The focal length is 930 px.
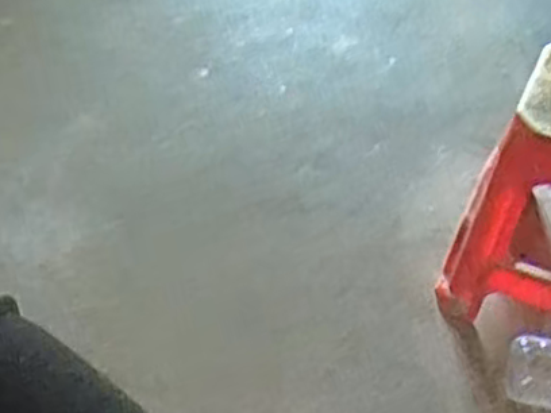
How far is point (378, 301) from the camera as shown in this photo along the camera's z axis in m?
1.383

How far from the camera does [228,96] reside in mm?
1804

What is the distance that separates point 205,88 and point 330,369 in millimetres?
713

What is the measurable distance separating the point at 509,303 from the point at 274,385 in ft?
1.161

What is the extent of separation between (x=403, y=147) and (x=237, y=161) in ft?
0.960

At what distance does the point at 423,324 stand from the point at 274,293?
0.746 feet

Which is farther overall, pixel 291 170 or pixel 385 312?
pixel 291 170

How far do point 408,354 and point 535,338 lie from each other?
0.179 m

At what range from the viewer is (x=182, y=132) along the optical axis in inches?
65.79

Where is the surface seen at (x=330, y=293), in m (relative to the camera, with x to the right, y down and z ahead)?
(0.082, 0.130, 1.397)

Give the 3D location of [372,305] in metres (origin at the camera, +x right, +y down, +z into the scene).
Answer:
(0.143, 0.147, 1.378)

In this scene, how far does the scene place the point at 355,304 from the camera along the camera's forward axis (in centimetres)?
137.9

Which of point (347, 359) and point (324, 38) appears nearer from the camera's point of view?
point (347, 359)

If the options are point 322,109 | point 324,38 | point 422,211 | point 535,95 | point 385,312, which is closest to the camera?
point 535,95

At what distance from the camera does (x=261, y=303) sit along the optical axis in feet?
4.580

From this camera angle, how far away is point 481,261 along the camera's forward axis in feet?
4.323

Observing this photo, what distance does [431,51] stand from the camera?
6.157ft

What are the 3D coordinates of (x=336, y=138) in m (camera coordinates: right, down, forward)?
(0.109, -0.121, 1.648)

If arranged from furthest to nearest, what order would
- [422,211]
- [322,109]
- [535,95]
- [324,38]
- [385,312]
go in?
[324,38] → [322,109] → [422,211] → [385,312] → [535,95]

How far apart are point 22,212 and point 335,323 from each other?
20.10 inches

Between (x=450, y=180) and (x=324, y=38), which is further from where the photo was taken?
(x=324, y=38)

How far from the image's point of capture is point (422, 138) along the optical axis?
1664 mm

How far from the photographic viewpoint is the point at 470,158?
155.0 centimetres
